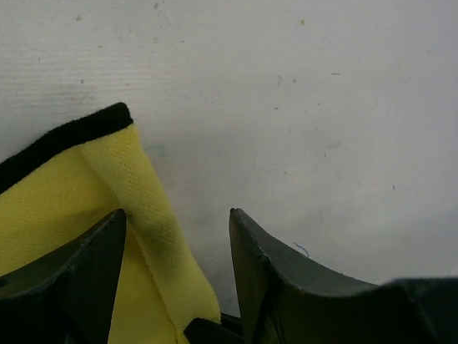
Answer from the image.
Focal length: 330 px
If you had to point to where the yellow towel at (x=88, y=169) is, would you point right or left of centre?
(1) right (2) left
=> 2
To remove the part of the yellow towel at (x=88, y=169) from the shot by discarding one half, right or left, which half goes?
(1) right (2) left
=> 2
